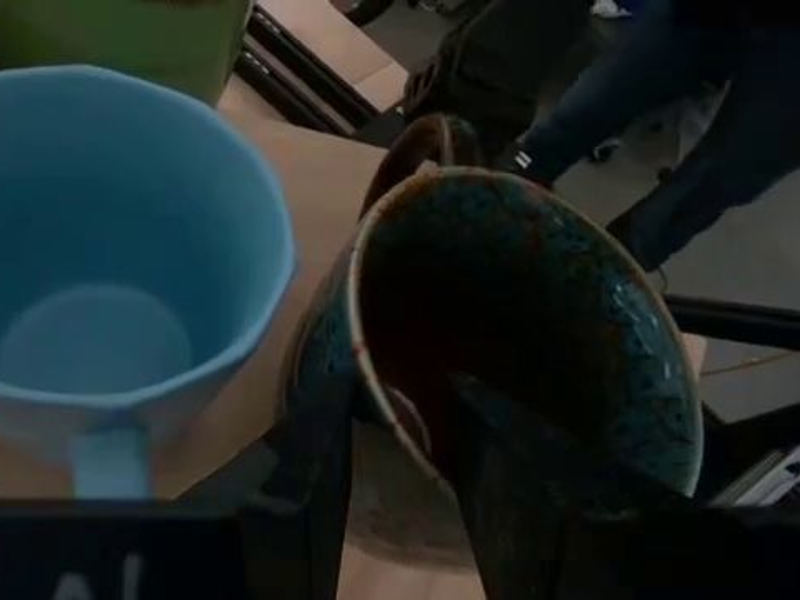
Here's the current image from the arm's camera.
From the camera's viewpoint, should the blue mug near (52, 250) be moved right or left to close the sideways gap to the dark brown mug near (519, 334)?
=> right
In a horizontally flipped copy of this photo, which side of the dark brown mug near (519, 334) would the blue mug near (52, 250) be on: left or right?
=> right
